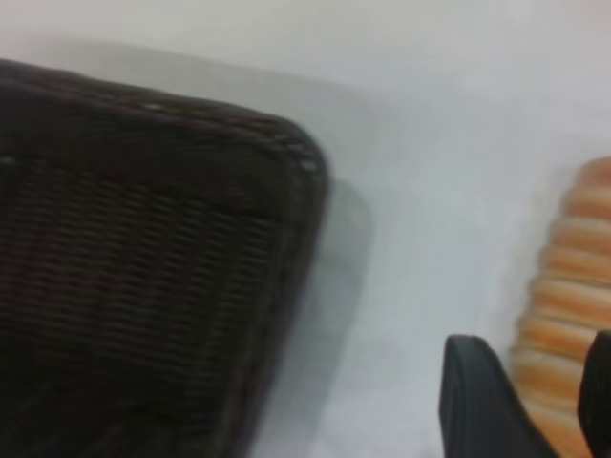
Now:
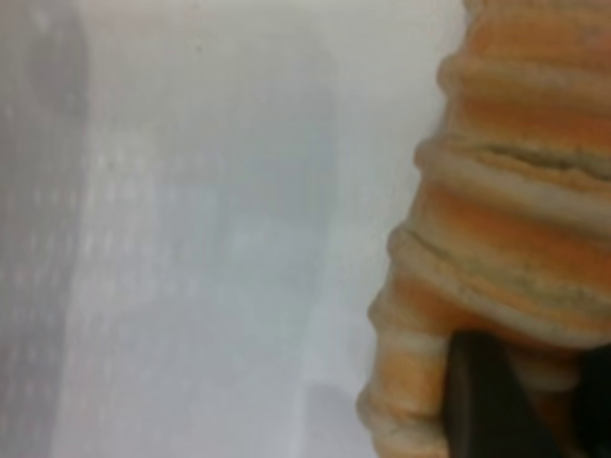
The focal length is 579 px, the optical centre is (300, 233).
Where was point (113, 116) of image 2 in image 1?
[369, 271]
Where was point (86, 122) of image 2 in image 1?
[356, 272]
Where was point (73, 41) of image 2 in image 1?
[356, 237]
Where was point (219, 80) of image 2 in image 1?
[423, 261]
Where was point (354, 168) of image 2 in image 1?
[485, 307]
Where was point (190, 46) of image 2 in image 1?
[411, 245]
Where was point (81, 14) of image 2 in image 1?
[361, 226]
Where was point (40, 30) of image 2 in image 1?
[340, 230]
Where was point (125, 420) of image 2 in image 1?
[355, 422]
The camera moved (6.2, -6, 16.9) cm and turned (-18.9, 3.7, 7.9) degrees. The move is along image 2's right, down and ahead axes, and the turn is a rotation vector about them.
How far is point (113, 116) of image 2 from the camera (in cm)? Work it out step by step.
Same point in image 1: (369, 271)
Lens distortion: small
Corrected for the turn = (369, 271) rotated by (18.9, -3.7, -7.9) degrees = (324, 69)
Parallax in x = 324 - 113 = 211 px
Pixels from centre = 324 - 300 = 24 px
Depth = (focal length * move right - pixels from centre * move ahead) / parallax = (579 * 6.2 - 24 * 16.9) / 211 = (3589.8 - 405.6) / 211 = 3184.2 / 211 = 15.1 cm
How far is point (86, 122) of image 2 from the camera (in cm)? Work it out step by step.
Same point in image 1: (356, 272)
Lens distortion: small
Corrected for the turn = (356, 272) rotated by (18.9, -3.7, -7.9) degrees = (311, 72)
Parallax in x = 311 - 86 = 225 px
Pixels from centre = 311 - 300 = 11 px
Depth = (focal length * move right - pixels from centre * move ahead) / parallax = (579 * 6.2 - 11 * 16.9) / 225 = (3589.8 - 185.9) / 225 = 3403.9 / 225 = 15.1 cm
